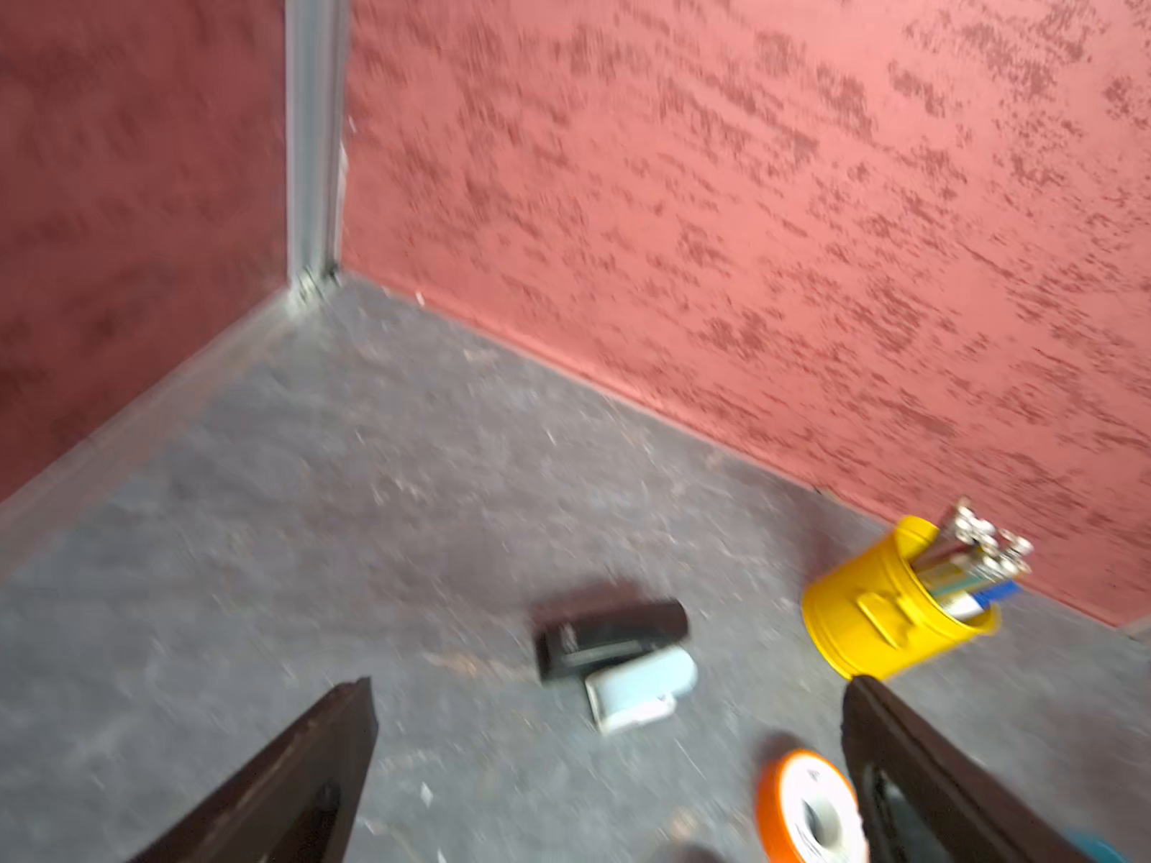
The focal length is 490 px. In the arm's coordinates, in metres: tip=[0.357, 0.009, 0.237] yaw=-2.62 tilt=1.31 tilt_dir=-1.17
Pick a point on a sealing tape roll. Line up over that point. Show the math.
Sealing tape roll: pixel (808, 804)
Where the gripper would land: below the picture
Offset right in the picture: about 0.249 m
Offset up in the picture: about 0.042 m
Picture right, in the arm's axes = (cos(yaw), sin(yaw)) = (cos(-2.62), sin(-2.62)) = (-0.867, -0.498)
Picture up, in the arm's axes = (-sin(yaw), cos(yaw)) = (0.498, -0.867)
Move = offset right * picture right + offset up * picture up = 0.249 * (-0.867, -0.498) + 0.042 * (0.498, -0.867) = (-0.195, -0.160) m
New position = tip + move = (0.357, 0.009) + (-0.195, -0.160) = (0.162, -0.151) m
Distance to move = sqrt((-0.195)^2 + (-0.160)^2) = 0.252 m
Lined up to begin with (within 0.02 m)? 0.252 >= 0.02, so no
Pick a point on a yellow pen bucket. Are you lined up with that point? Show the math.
Yellow pen bucket: pixel (875, 621)
Where the gripper would land: below the picture
Offset right in the picture: about 0.306 m
Offset up in the picture: about 0.148 m
Picture right, in the arm's axes = (cos(yaw), sin(yaw)) = (cos(-2.62), sin(-2.62)) = (-0.867, -0.498)
Picture up, in the arm's axes = (-sin(yaw), cos(yaw)) = (0.498, -0.867)
Move = offset right * picture right + offset up * picture up = 0.306 * (-0.867, -0.498) + 0.148 * (0.498, -0.867) = (-0.192, -0.281) m
New position = tip + move = (0.357, 0.009) + (-0.192, -0.281) = (0.165, -0.272) m
Distance to move = sqrt((-0.192)^2 + (-0.281)^2) = 0.340 m
Lined up (within 0.02 m)? 0.340 >= 0.02, so no
